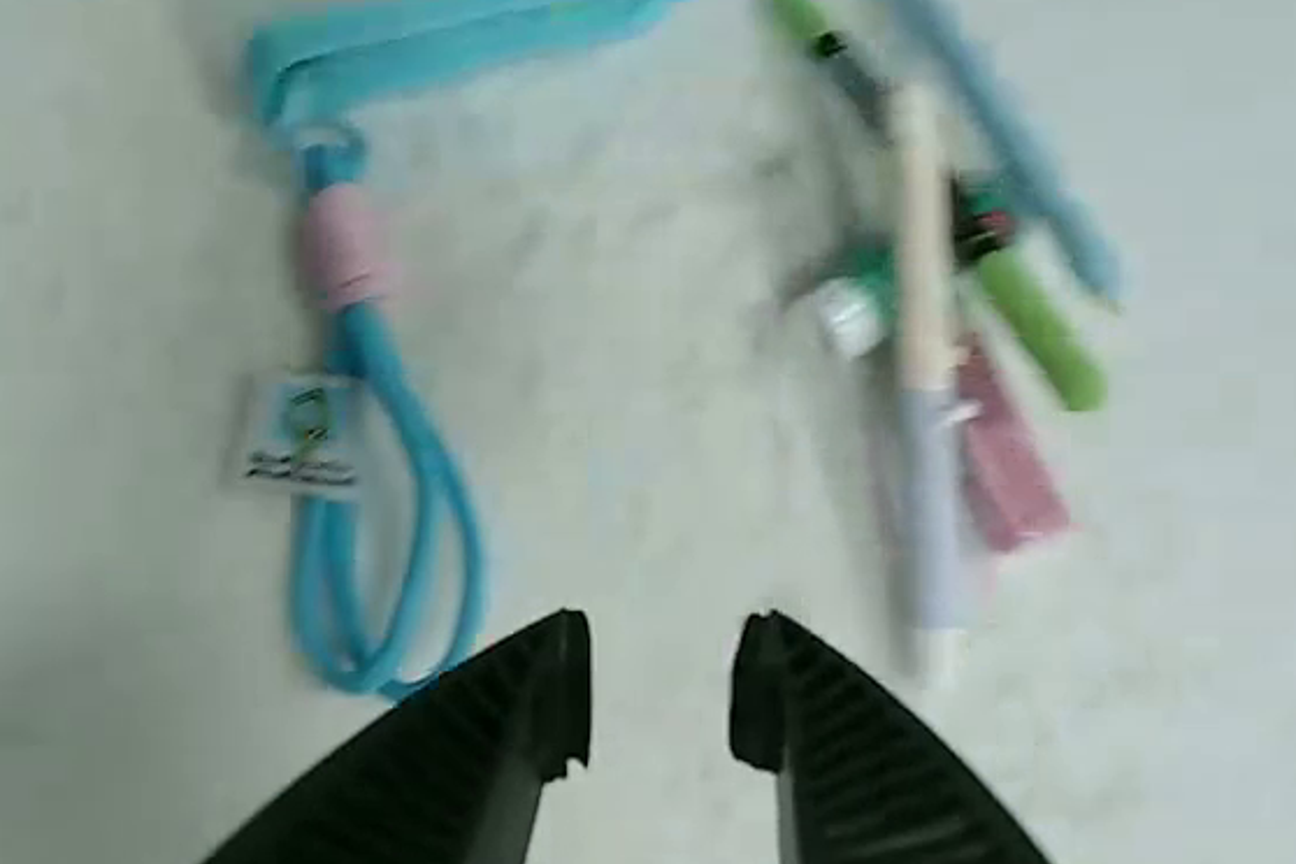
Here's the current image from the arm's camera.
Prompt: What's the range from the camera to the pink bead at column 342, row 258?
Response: 24.3 cm

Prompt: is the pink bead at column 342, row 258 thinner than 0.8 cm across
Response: no

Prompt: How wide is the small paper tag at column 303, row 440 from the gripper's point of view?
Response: 2.5 cm

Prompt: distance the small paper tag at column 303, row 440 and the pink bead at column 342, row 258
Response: 4.3 cm

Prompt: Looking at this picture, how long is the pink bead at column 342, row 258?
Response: 2.8 cm

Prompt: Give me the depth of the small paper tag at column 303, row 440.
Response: 23.9 cm

